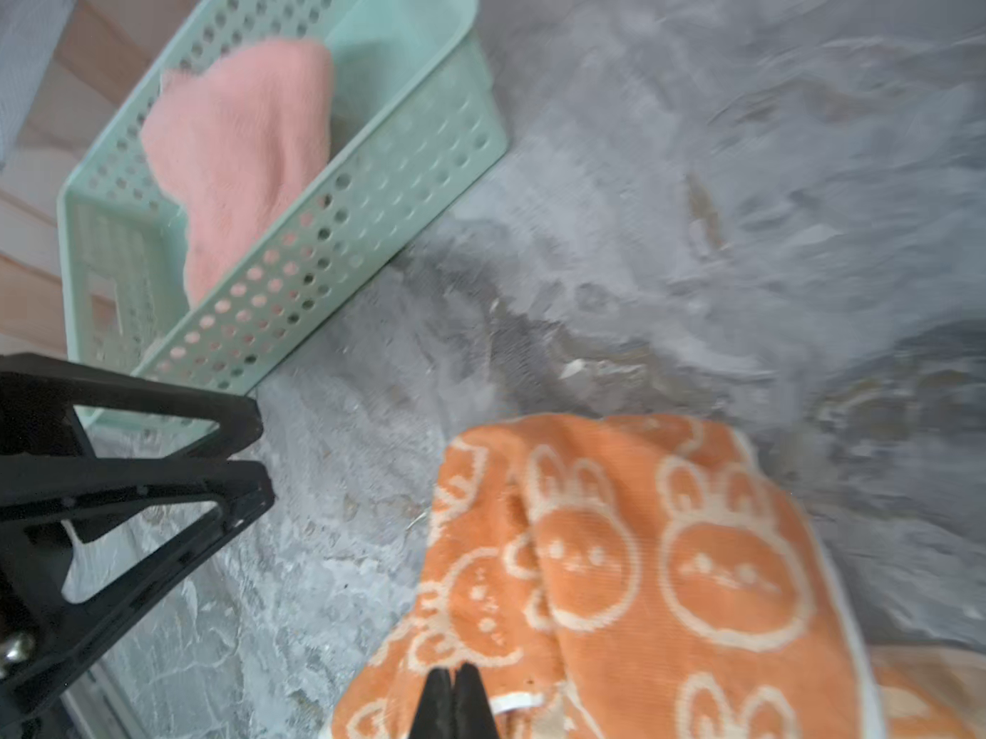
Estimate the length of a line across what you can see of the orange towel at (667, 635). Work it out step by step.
Real size ≈ 19.7 cm
Opposite edges: (390, 635), (858, 635)
Apparent size = 858 − 390 = 468 px
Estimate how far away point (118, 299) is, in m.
0.40
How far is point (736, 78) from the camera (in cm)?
24.3
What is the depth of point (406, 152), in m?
0.27
